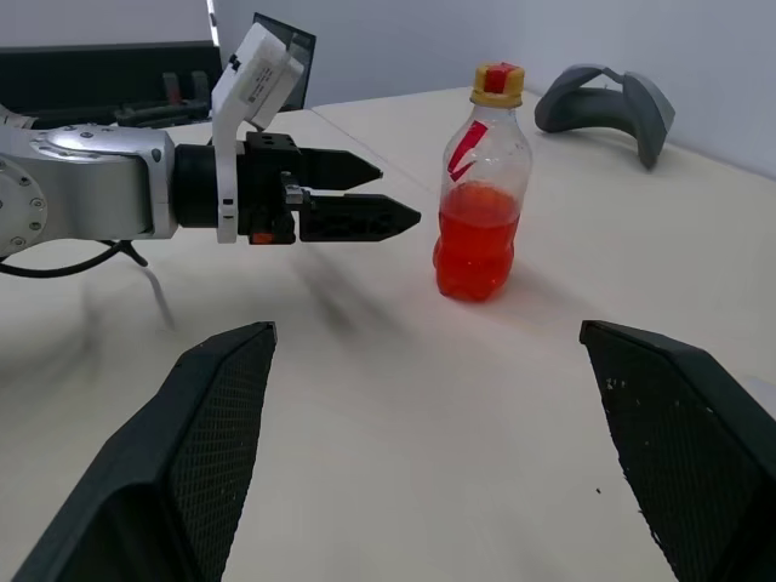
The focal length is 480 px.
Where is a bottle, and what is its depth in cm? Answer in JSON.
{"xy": [486, 170], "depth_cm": 30.0}
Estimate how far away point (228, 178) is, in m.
0.253
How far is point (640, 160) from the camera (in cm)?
57.1
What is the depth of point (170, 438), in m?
0.060
